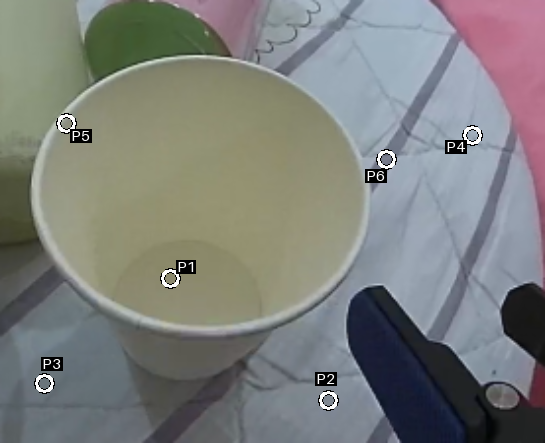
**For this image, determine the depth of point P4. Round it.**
About 26 cm.

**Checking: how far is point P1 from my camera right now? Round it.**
About 16 cm.

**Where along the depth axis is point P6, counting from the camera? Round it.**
About 23 cm.

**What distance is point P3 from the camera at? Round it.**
About 15 cm.

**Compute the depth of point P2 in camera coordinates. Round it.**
About 17 cm.

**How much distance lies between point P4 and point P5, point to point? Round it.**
About 22 cm.

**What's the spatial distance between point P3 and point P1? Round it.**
About 6 cm.

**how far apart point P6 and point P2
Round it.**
About 11 cm.

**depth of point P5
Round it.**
About 10 cm.

